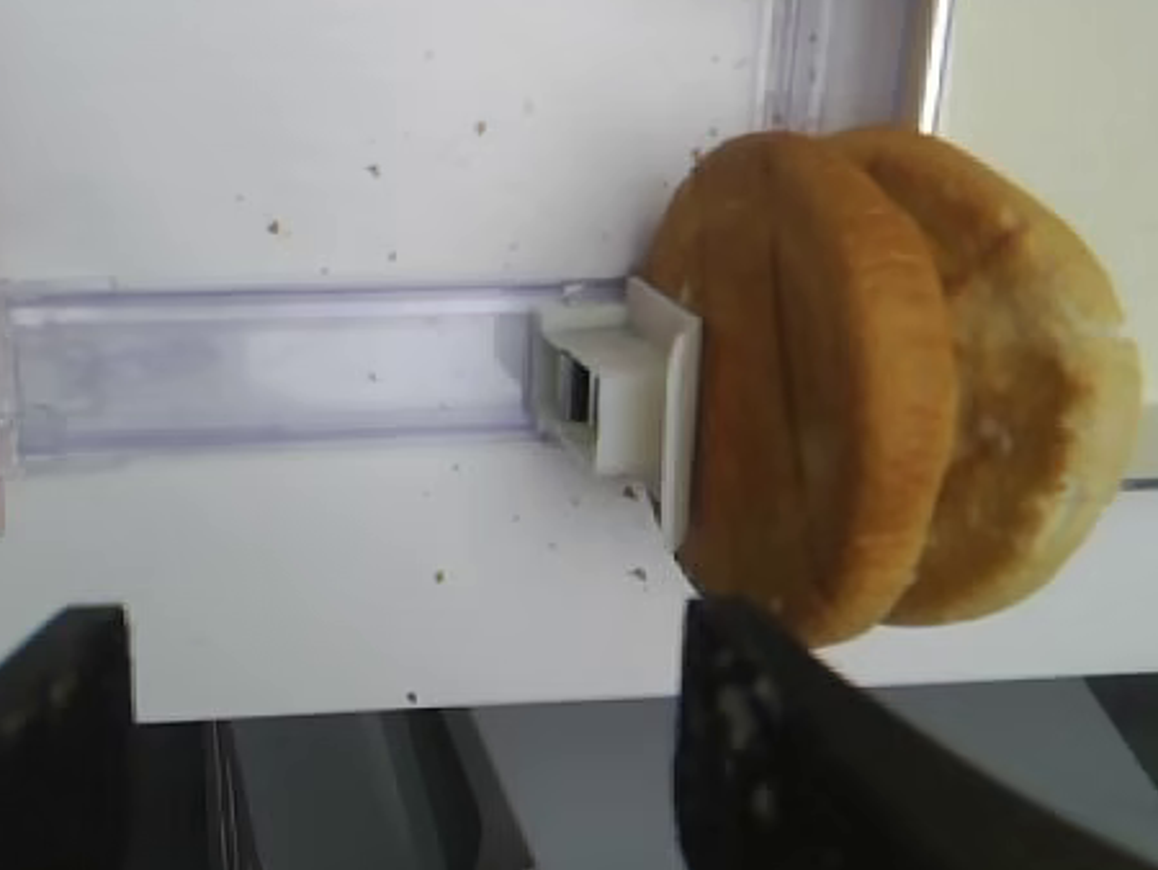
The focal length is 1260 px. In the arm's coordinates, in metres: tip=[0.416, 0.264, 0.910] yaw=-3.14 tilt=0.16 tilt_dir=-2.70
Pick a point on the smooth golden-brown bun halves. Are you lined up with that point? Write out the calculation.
Smooth golden-brown bun halves: at (886, 413)
Spot straight below the gripper: (291, 329)
Error right in the picture ≈ 0.077 m
Error up in the picture ≈ 0.008 m (measured parallel to the ground, though from here the point appears below the landing spot)
Picture right, in the arm's axes = (cos(yaw), sin(yaw)) = (cos(-3.14), sin(-3.14)) = (-1.000, -0.002)
Picture up, in the arm's axes = (-sin(yaw), cos(yaw)) = (0.002, -1.000)
Move = error right * picture right + error up * picture up = 0.077 * (-1.000, -0.002) + 0.008 * (0.002, -1.000) = (-0.077, -0.008) m
New position = tip + move = (0.416, 0.264) + (-0.077, -0.008) = (0.339, 0.256) m
Distance to move = sqrt((-0.077)^2 + (-0.008)^2) = 0.077 m
Lined up (within 0.02 m)? 0.077 >= 0.02, so no
